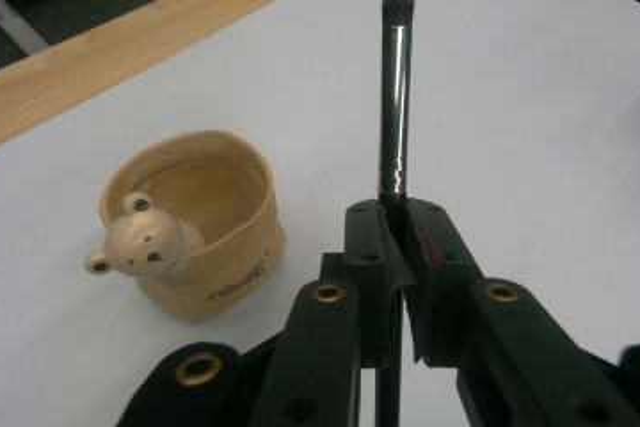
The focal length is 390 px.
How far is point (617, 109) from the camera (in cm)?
34.6
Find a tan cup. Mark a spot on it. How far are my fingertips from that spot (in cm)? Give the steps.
Where the fingertips would meet: pixel (387, 239), depth ≈ 11.4 cm
Tan cup: pixel (203, 175), depth ≈ 22.0 cm
Forward = object depth - fingertip depth = 22.0 - 11.4 = 10.6 cm
Right of the fingertips ≈ -9.6 cm
Down from the fingertips ≈ -3.0 cm
Total distance = √(forward² + right² + down²) = √(10.6² + (-9.6)² + (-3.0)²) = 14.6 cm
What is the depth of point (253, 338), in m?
0.224
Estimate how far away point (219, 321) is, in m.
0.227
